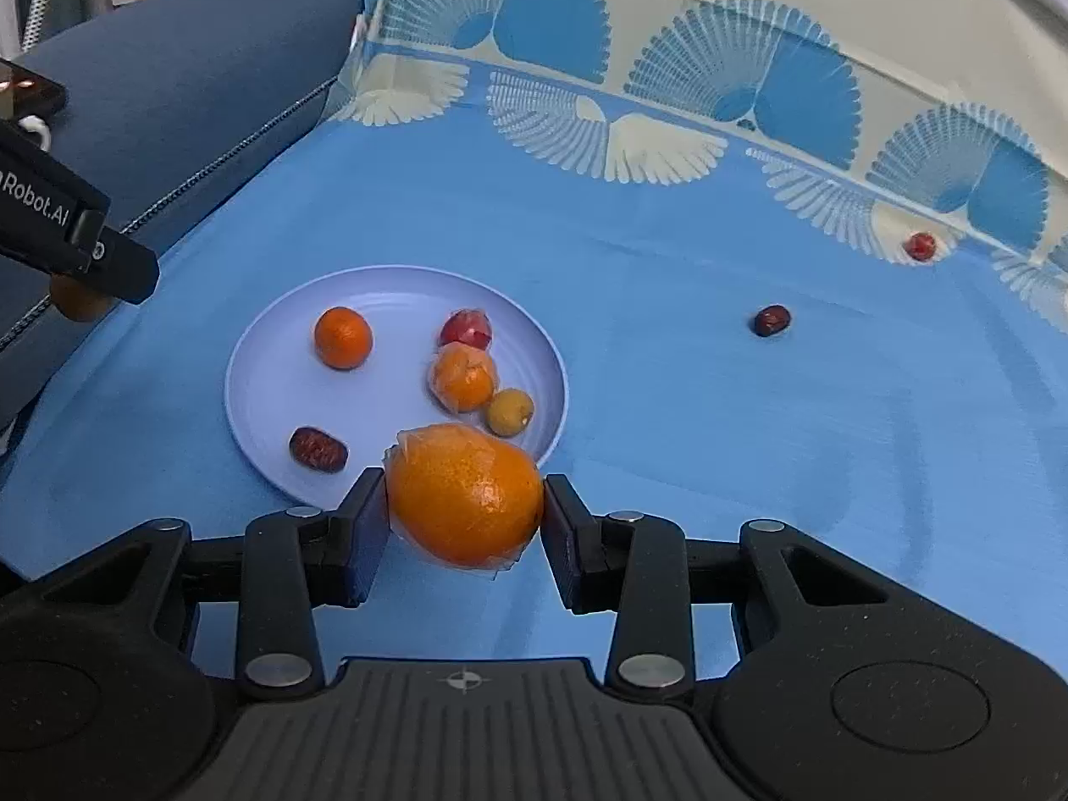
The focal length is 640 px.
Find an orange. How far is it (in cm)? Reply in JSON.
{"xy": [464, 494], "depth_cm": 12.6}
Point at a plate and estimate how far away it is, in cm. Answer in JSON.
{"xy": [281, 387], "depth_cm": 36.9}
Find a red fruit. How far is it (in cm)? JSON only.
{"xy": [469, 326], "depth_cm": 39.4}
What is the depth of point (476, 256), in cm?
49.0
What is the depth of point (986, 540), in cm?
30.2
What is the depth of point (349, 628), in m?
0.27
